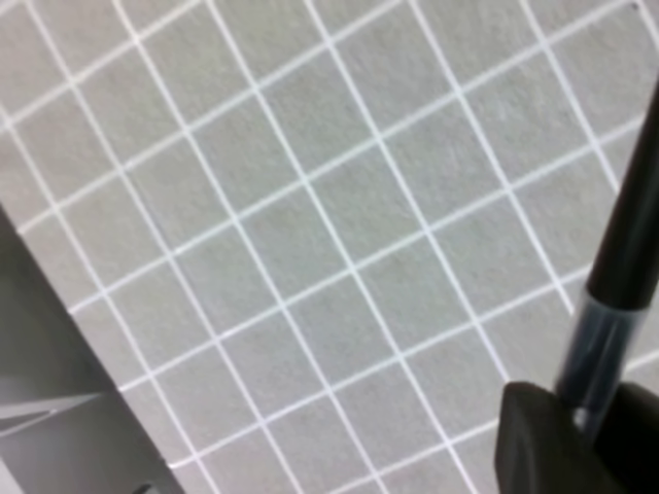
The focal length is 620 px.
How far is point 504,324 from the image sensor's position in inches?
11.21

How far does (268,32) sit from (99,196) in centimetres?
11.3

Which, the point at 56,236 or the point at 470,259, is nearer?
the point at 470,259

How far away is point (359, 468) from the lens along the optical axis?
0.309 m

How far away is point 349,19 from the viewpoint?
0.898ft

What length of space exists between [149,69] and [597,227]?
0.698 feet

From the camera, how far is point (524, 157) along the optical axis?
271mm

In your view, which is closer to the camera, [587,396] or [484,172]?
[587,396]

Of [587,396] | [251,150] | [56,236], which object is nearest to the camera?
[587,396]

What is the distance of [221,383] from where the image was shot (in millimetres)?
313

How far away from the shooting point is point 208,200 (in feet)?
0.980

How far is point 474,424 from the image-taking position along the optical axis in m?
0.295

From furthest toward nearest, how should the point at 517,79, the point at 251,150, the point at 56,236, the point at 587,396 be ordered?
the point at 56,236
the point at 251,150
the point at 517,79
the point at 587,396

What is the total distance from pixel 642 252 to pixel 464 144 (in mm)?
198

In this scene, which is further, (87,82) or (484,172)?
(87,82)

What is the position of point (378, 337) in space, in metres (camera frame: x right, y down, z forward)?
(0.028, 0.034, 0.296)

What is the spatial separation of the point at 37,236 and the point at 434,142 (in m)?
0.200

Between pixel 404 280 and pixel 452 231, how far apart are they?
31 mm

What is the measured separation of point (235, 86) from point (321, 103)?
0.041 metres

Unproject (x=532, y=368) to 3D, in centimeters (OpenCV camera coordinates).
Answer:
(9.7, 4.7, 28.6)

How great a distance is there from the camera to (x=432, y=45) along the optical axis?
270 millimetres

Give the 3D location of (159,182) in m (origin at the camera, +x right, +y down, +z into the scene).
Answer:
(-0.077, -0.040, 0.301)

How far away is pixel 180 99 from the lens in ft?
0.960
